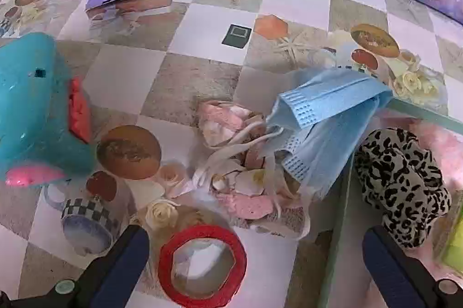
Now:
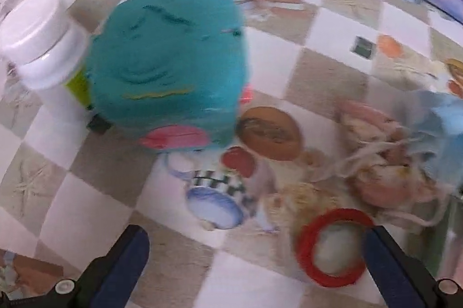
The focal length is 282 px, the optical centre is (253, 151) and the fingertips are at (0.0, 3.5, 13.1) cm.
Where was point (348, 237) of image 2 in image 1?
[216, 254]
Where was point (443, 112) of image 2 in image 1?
[297, 97]
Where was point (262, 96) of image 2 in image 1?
[120, 115]
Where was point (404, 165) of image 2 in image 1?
[261, 168]
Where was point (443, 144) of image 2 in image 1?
[301, 136]
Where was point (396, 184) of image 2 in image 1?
[254, 191]
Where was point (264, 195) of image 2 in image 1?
[125, 217]
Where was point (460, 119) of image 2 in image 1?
[328, 101]
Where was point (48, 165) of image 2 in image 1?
out of view
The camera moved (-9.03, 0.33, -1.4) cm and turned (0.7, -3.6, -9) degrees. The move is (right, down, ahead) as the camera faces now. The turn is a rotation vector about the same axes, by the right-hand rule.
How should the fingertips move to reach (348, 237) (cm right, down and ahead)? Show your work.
Match in image 1: (216, 254)
Lens distortion: too large to triangulate
Depth: about 18.9 cm
Right of the camera: about 6.9 cm
Down from the camera: about 6.2 cm
Offset = (right, down, depth) - fingertips = (6.9, 6.2, 18.9) - (0.0, 3.5, 13.1) = (6.9, 2.7, 5.8) cm
Is that point where the fingertips would close? no
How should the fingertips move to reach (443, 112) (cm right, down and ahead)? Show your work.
Match in image 1: (297, 97)
Lens distortion: too large to triangulate
Depth: about 15.4 cm
Right of the camera: about 12.4 cm
Down from the camera: about -2.5 cm
Offset = (right, down, depth) - fingertips = (12.4, -2.5, 15.4) - (0.0, 3.5, 13.1) = (12.4, -6.0, 2.3) cm
Is that point where the fingertips would close? no
